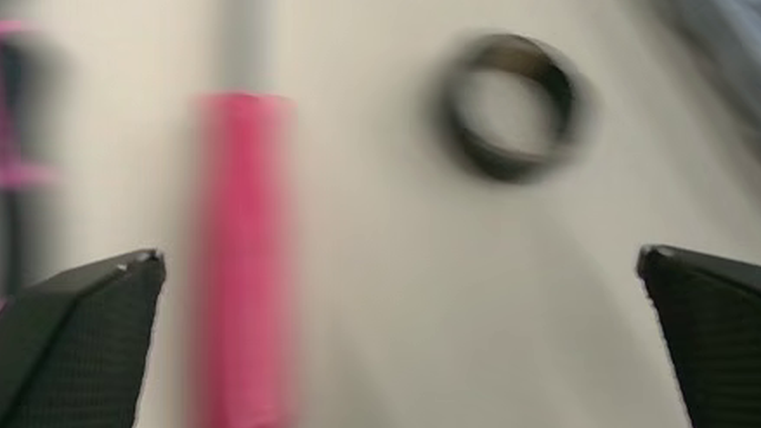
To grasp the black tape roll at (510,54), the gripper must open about 3.9 cm.
